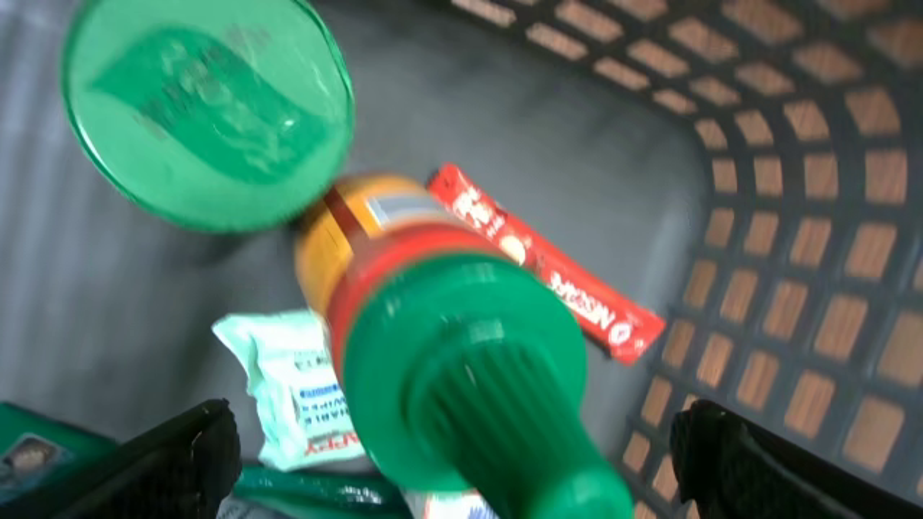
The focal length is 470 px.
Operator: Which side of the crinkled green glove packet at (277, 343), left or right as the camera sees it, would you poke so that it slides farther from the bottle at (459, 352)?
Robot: right
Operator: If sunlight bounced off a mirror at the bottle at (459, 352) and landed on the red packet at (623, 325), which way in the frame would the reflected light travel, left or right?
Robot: right
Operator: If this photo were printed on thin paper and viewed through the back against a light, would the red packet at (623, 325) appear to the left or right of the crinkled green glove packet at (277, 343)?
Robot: left
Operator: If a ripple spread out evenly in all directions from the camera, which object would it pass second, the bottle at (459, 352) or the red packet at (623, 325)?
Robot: the red packet
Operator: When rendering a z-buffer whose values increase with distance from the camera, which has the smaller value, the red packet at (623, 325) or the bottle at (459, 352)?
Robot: the bottle
